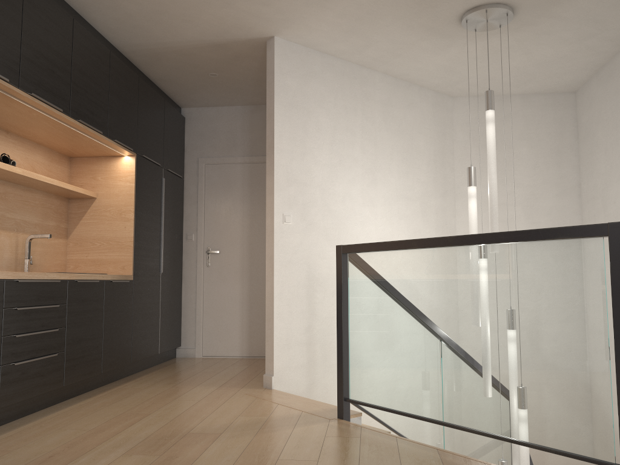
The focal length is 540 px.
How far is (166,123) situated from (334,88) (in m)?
1.82

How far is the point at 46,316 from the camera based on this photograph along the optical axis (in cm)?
332

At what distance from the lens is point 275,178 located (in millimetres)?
4100

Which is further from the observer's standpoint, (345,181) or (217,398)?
(345,181)

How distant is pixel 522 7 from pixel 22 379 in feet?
13.2

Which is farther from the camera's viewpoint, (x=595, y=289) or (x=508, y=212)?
(x=508, y=212)

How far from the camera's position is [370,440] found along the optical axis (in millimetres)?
2668

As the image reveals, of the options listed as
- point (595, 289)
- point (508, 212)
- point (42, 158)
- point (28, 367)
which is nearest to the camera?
point (595, 289)

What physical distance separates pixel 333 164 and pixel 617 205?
2.45 metres

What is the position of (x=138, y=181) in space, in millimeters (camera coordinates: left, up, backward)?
(1493, 440, -4670)

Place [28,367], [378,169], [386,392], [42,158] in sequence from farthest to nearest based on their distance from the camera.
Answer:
1. [378,169]
2. [42,158]
3. [28,367]
4. [386,392]

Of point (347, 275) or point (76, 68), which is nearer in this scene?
point (347, 275)

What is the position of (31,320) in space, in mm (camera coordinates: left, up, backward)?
(1643, -520, -3171)

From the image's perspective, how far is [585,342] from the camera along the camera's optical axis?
81.4 inches

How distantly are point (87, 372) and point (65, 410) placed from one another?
491mm

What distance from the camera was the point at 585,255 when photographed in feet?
6.84

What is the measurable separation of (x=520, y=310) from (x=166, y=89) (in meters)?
4.23

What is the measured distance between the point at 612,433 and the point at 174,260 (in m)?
4.34

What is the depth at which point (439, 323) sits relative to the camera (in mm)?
2611

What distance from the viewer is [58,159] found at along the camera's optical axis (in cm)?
450

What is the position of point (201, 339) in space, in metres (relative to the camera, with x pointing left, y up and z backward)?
(1.14, -1.13, -5.66)

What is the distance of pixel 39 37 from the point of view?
3.28m

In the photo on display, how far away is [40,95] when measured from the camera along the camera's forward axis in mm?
3284
